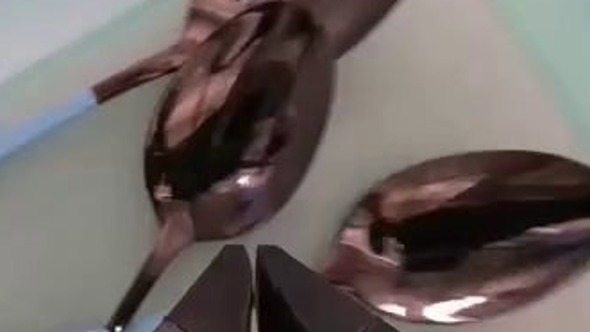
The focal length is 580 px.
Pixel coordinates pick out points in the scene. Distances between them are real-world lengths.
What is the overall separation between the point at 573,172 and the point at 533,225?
0.016 meters

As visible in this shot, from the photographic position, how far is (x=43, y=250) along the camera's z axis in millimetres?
150

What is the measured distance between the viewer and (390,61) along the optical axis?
0.167 m

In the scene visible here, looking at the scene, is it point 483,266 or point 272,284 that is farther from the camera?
point 483,266

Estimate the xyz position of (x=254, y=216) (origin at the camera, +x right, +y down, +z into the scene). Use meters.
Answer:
(-0.010, 0.012, 0.140)

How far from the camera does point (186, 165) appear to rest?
133 millimetres

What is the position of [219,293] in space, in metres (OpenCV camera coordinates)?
(-0.011, 0.018, 0.082)

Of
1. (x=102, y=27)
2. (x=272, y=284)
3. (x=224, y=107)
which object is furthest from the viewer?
(x=102, y=27)

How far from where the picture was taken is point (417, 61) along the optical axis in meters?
0.168

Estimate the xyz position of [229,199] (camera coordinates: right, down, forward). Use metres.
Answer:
(-0.015, 0.008, 0.135)

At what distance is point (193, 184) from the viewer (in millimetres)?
133

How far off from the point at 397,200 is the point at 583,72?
0.226 ft

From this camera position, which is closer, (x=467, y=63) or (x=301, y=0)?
(x=301, y=0)

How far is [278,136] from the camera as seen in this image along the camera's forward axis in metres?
0.135

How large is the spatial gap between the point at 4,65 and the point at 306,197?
0.303 ft

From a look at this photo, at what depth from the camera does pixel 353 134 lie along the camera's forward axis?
0.163 m

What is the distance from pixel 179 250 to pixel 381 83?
0.072 meters

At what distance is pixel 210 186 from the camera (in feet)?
0.436

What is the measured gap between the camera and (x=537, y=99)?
6.74 inches

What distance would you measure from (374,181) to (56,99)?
90mm

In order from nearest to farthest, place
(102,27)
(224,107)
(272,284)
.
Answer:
(272,284), (224,107), (102,27)

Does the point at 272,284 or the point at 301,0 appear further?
the point at 301,0

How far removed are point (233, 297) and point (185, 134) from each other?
0.061 m
